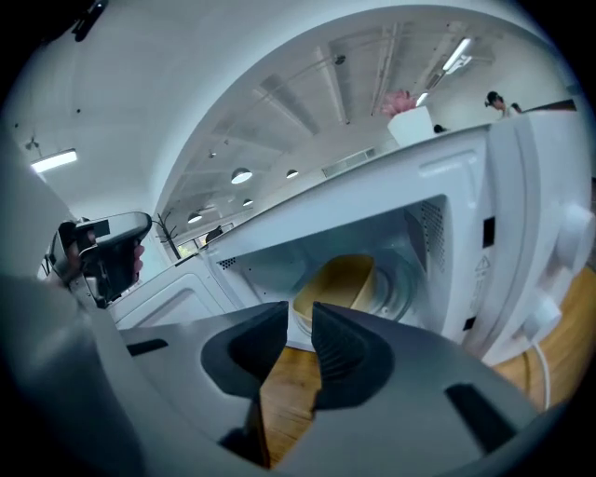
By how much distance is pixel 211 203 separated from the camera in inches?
192.35

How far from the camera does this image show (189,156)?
1.29 metres

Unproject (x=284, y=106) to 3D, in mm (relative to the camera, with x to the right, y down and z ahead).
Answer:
(-401, -3366, 2899)

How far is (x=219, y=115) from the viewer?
969mm

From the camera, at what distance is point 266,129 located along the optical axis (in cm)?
360.3

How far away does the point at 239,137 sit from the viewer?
10.904ft

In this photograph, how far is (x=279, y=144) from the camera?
4.82m

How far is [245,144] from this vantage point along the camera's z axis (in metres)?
3.69

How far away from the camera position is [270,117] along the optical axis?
3.14m

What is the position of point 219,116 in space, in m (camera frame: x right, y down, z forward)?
(-0.770, -1.132, 0.992)

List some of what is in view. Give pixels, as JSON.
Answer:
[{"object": "food container", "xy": [340, 279]}, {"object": "door", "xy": [176, 289]}, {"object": "table", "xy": [280, 397]}, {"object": "microwave", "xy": [439, 233]}]
